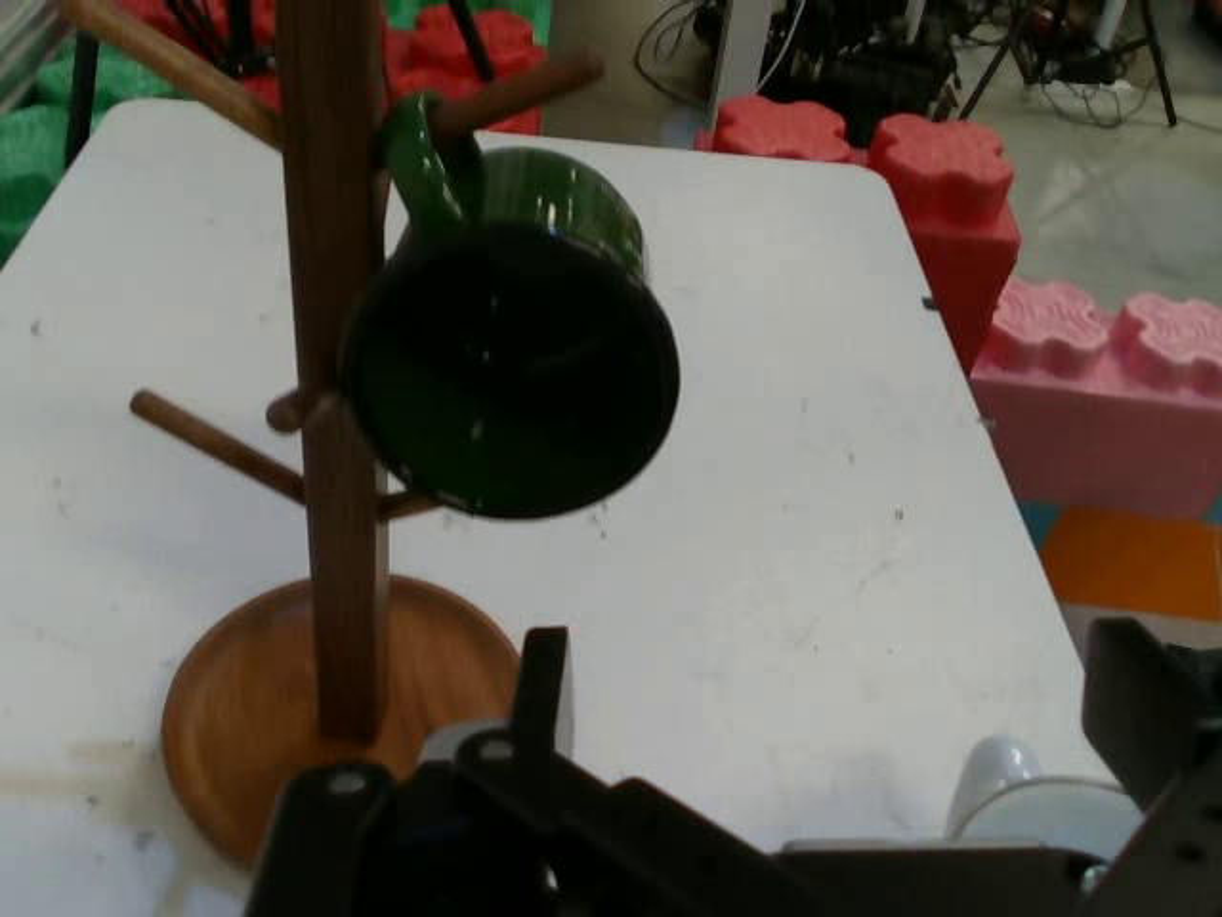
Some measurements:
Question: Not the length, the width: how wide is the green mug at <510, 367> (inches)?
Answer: 3.1

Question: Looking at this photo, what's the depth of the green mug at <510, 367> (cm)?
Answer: 38.4

